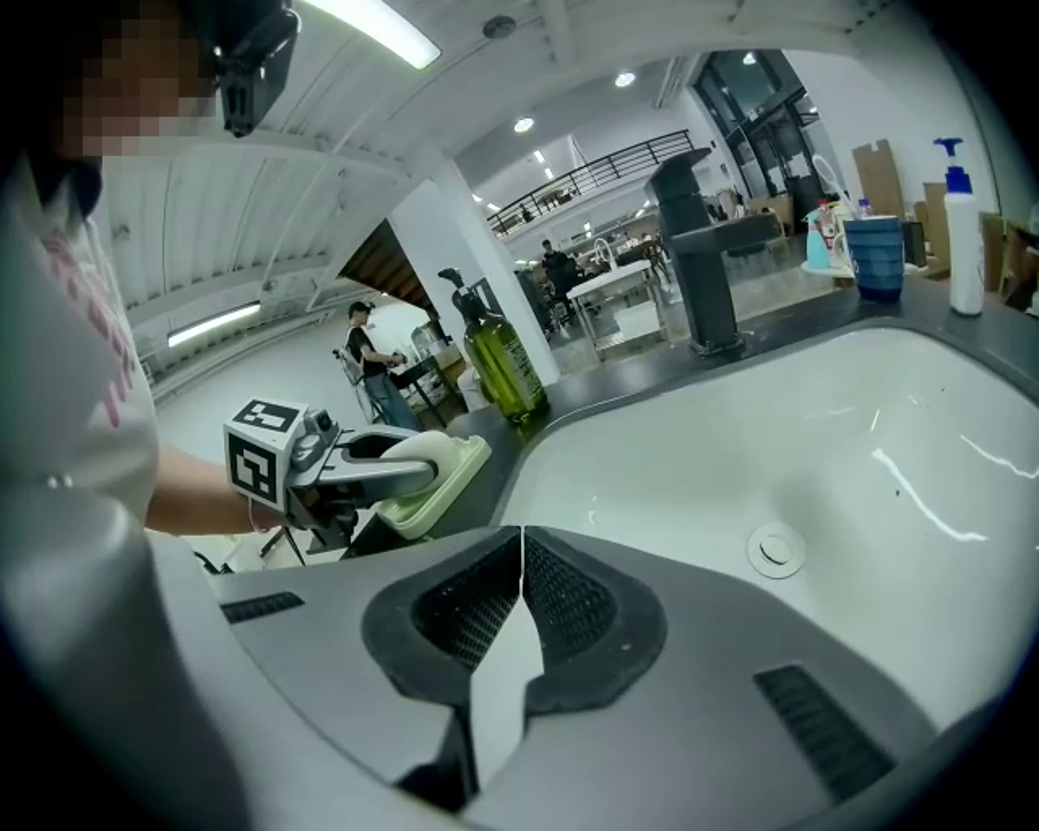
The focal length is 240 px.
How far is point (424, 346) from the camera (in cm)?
397.7
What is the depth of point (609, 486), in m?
0.16
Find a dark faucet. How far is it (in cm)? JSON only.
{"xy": [694, 244], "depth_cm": 13.7}
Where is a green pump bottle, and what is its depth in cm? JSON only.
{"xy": [495, 351], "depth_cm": 25.8}
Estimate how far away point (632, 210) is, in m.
5.50
